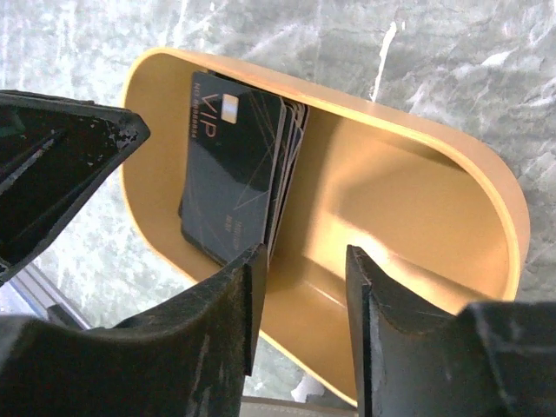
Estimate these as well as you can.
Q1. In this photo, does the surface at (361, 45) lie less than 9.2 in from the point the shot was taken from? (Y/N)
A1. Y

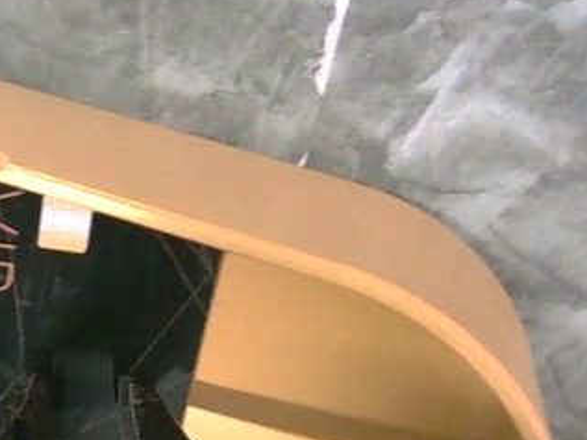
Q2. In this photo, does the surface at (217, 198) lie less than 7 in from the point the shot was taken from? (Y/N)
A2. Y

